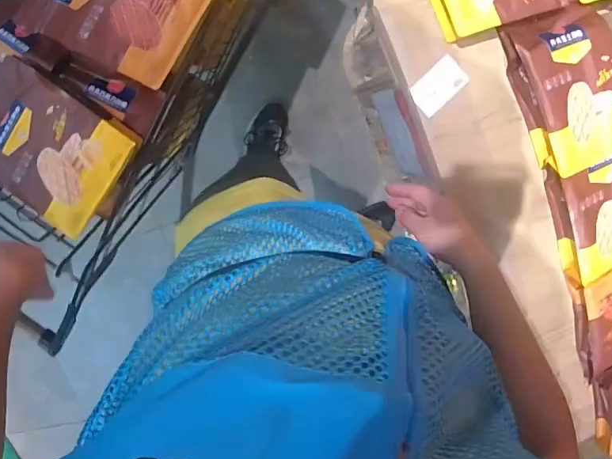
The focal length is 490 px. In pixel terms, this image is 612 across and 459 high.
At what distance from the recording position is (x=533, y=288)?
2.503ft

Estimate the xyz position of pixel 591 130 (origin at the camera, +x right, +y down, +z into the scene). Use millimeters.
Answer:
(427, -146, 629)

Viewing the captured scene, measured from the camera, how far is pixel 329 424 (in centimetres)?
23.3

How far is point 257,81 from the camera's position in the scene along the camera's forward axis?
1411 mm

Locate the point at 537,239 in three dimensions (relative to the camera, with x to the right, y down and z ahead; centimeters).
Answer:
(37.9, 1.7, 73.8)

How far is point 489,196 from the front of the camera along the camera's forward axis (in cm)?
72.5

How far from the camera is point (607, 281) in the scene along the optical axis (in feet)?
2.269

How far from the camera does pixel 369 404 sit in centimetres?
24.9

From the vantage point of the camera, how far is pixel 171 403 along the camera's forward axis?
0.238 meters

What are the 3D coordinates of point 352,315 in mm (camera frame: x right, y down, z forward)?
(31, 57, 322)

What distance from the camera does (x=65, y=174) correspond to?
629 millimetres

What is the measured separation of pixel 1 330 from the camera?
15.74 inches
